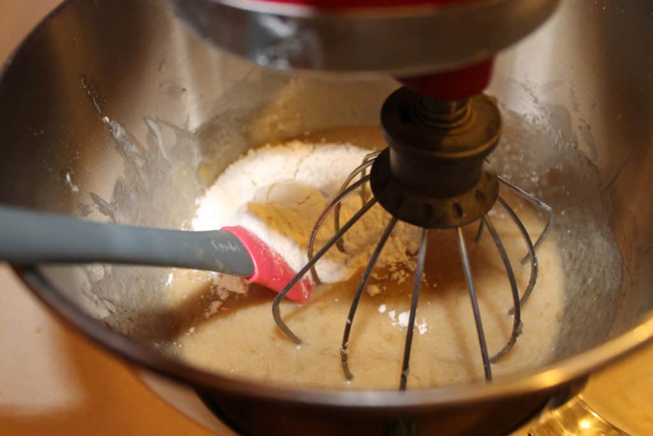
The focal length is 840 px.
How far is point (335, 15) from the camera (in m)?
0.208
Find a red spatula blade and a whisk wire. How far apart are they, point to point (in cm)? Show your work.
Red spatula blade: pixel (270, 266), depth ≈ 34.2 cm
Whisk wire: pixel (413, 306), depth ≈ 29.4 cm
Difference in the image plane ≈ 5.4 cm
Depth difference = 34.2 - 29.4 = 4.8 cm
Straight-line distance = √(difference in the image plane² + depth difference²) = √(5.4² + 4.8²) = 7.2 cm
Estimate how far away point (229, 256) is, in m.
0.324
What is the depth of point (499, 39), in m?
0.217
